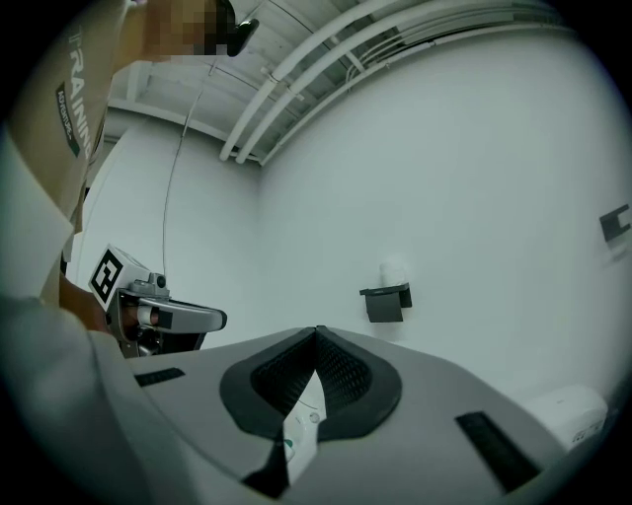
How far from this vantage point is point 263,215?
4.493 ft

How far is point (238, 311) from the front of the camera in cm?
102.3

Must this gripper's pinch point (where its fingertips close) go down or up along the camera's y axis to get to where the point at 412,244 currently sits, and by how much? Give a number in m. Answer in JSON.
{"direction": "up", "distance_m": 0.082}

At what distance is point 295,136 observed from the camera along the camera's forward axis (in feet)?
4.009

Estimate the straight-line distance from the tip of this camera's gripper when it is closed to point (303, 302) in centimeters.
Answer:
82.0

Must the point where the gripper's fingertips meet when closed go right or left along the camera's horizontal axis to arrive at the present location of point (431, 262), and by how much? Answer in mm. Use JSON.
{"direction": "right", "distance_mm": 433}

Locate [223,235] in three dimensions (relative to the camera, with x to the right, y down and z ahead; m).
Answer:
(-0.771, -0.134, 1.120)

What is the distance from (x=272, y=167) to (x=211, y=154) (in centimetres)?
66.2

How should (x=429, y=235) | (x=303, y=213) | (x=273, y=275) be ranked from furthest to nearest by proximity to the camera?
(x=273, y=275), (x=303, y=213), (x=429, y=235)

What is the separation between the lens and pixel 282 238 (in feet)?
3.621

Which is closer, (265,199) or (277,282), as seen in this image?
(277,282)

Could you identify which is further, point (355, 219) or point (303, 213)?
point (303, 213)

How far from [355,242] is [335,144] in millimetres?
692

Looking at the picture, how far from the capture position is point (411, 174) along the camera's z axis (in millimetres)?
548

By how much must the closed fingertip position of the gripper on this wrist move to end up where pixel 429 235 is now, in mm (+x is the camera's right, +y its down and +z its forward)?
(436, -115, 384)

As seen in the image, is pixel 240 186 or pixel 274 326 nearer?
pixel 274 326

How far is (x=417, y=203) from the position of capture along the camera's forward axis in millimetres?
529

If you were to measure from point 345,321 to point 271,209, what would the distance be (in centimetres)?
107.9

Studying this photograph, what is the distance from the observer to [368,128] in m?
0.708

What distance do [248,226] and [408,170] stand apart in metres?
1.297

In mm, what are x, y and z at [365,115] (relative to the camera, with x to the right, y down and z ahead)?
(310, -856, 725)

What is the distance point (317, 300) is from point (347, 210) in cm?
51.5

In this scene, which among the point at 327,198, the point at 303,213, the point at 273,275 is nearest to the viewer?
the point at 327,198

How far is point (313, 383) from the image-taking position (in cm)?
74.0

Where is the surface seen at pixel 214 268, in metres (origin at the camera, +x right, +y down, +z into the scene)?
(-0.765, 0.132, 0.993)

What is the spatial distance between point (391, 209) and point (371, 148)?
38.5 cm

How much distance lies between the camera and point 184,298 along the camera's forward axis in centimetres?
77.7
